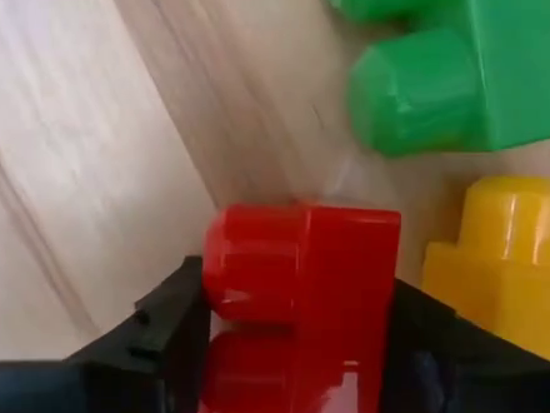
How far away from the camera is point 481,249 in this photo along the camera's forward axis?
0.097 meters

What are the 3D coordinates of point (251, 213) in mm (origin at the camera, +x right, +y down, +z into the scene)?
(-5, 1, 84)

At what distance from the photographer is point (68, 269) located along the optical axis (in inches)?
3.77

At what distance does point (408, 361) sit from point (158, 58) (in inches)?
3.29

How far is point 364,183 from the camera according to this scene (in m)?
0.107

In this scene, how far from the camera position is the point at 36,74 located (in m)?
0.089

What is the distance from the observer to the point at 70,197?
9.4cm

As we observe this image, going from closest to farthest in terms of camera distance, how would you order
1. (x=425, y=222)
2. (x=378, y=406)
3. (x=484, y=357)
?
(x=484, y=357)
(x=378, y=406)
(x=425, y=222)

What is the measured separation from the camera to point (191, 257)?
0.336 ft

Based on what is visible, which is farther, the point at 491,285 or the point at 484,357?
the point at 491,285

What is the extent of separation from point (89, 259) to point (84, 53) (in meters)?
0.049

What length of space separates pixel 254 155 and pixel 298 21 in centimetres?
3.4

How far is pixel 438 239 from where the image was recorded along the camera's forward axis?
114 mm

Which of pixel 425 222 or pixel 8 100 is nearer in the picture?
pixel 8 100

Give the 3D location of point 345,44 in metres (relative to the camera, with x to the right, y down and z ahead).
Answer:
(0.017, -0.040, 0.102)

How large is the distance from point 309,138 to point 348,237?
34mm

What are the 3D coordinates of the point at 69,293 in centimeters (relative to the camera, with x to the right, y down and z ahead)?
(-5.1, 2.2, 9.6)

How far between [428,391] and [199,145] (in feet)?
0.229

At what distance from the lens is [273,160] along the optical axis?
10.2cm

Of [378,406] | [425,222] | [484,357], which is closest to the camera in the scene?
[484,357]

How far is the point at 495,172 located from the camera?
0.374ft

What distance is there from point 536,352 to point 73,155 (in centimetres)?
11.3
